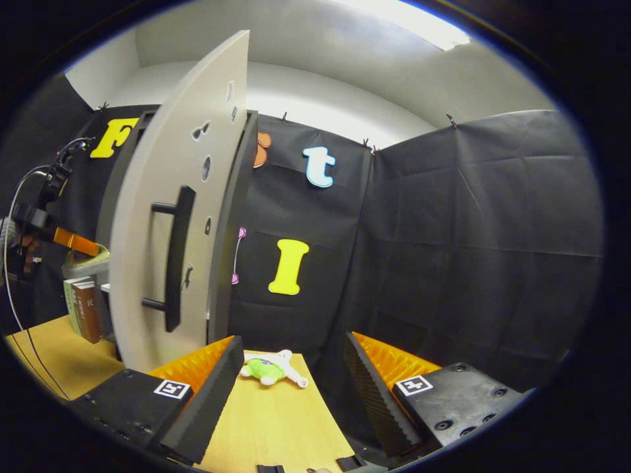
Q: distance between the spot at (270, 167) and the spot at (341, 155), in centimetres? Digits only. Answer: 39.9
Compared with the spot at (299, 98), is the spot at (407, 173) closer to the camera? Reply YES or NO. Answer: YES
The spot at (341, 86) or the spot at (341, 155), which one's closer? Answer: spot at (341, 155)
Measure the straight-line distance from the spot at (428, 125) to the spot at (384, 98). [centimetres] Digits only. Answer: 56.3
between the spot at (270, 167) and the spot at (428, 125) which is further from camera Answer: spot at (428, 125)
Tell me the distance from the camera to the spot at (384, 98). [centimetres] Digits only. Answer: 137.2
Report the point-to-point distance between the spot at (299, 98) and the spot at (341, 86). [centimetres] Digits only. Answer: 46.8
